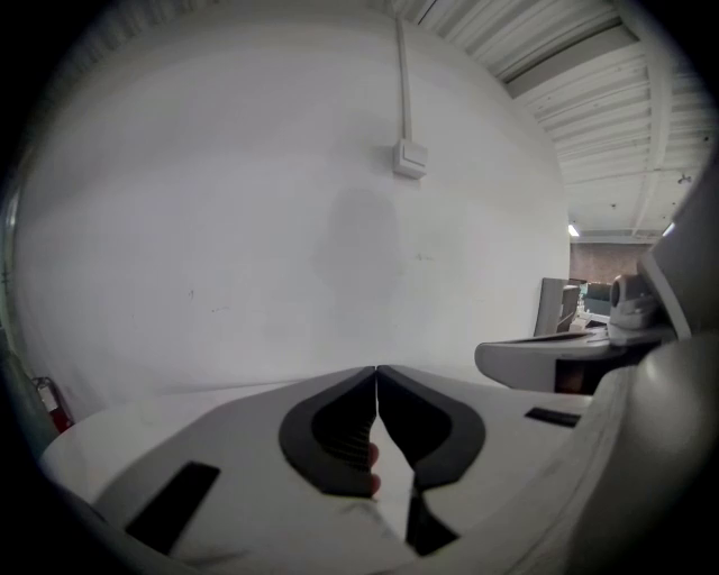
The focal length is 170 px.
What depth does the camera see point (356, 213) at? Use a full sentence.
Seen from the camera, point (356, 213) lies at a depth of 378mm.
How much more depth does point (347, 176) have than point (255, 240)? Use a full sentence.
Subtracting the depth of point (255, 240) from that of point (347, 176) gives 51mm.
Compare the depth of point (449, 294) and point (254, 184); which is closer to the camera? Use a full sentence.
Of point (449, 294) and point (254, 184), the shallower in depth is point (254, 184).
Estimate the camera's range to point (290, 224). Use a full sentence.
Seen from the camera, point (290, 224) lies at a depth of 331mm.
How far does point (500, 202) lie from the point of view of this shot? Use a full sentence.
The depth of point (500, 202) is 553mm.
Distance between point (500, 202) and point (255, 240) please
Use a full sentence.
Taking depth into account, point (500, 202) and point (255, 240) are 860mm apart.
What is the true 3D distance from point (356, 213) to point (347, 176)? Use a full sentence.
The 3D distance between point (356, 213) and point (347, 176) comes to 94mm.
